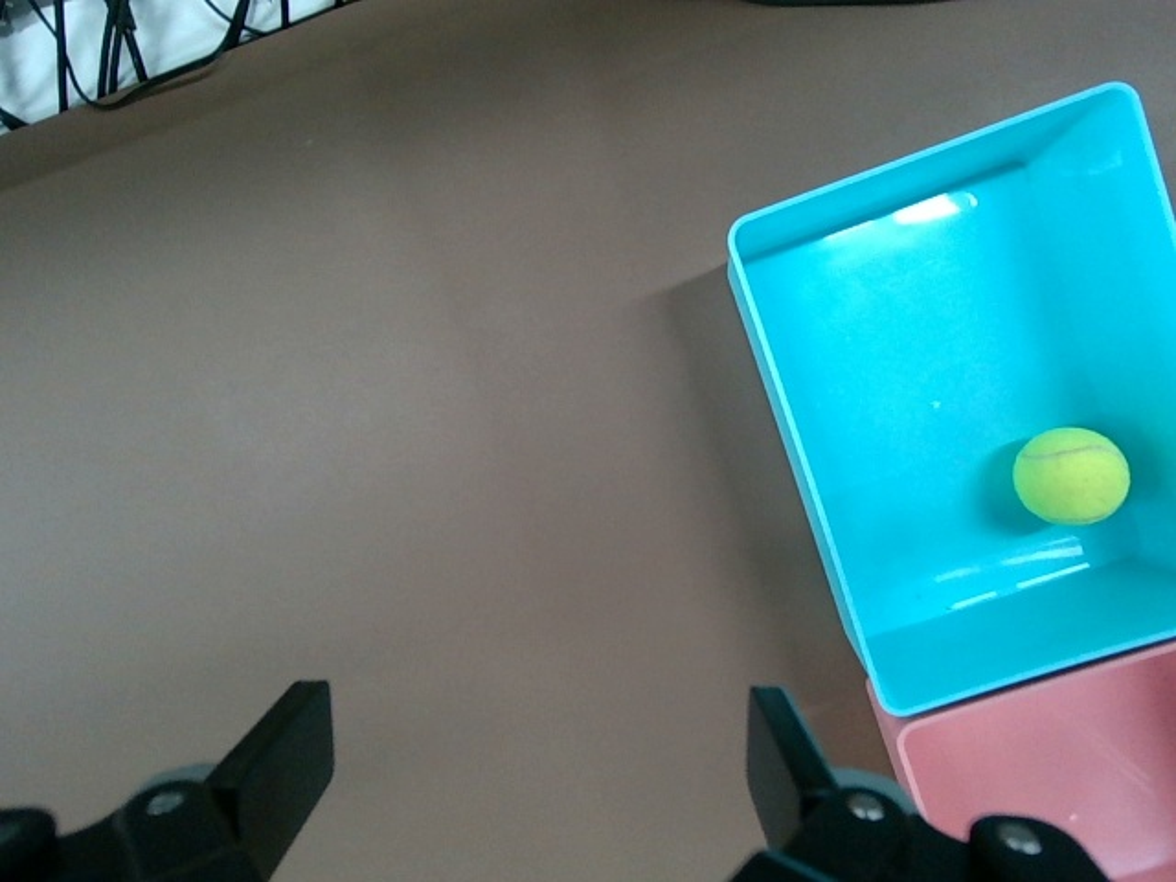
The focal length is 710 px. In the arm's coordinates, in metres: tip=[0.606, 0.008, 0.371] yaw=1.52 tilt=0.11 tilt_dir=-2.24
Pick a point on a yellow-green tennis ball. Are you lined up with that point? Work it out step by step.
Yellow-green tennis ball: pixel (1070, 476)
Spot straight below the gripper: (618, 498)
Error right in the image ≈ 0.294 m
Error up in the image ≈ 0.020 m
Image right, in the arm's axes = (cos(yaw), sin(yaw)) = (cos(1.52), sin(1.52)) = (0.051, 0.999)
Image up, in the arm's axes = (-sin(yaw), cos(yaw)) = (-0.999, 0.051)
Move = error right × image right + error up × image up = 0.294 × (0.051, 0.999) + 0.020 × (-0.999, 0.051) = (-0.005, 0.295) m
Target = tip + move = (0.606, 0.008) + (-0.005, 0.295) = (0.601, 0.303) m
Length of the move = √((-0.005)² + 0.295²) = 0.295 m
Lined up (within 0.02 m)? 0.295 ≥ 0.02, so no
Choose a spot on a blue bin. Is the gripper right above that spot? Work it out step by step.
Blue bin: pixel (798, 454)
Spot straight below the gripper: (618, 498)
Error right in the image ≈ 0.113 m
Error up in the image ≈ 0.038 m
Image right, in the arm's axes = (cos(yaw), sin(yaw)) = (cos(1.52), sin(1.52)) = (0.051, 0.999)
Image up, in the arm's axes = (-sin(yaw), cos(yaw)) = (-0.999, 0.051)
Move = error right × image right + error up × image up = 0.113 × (0.051, 0.999) + 0.038 × (-0.999, 0.051) = (-0.032, 0.115) m
Target = tip + move = (0.606, 0.008) + (-0.032, 0.115) = (0.574, 0.123) m
Length of the move = √((-0.032)² + 0.115²) = 0.119 m
Lined up (within 0.02 m)? 0.119 ≥ 0.02, so no
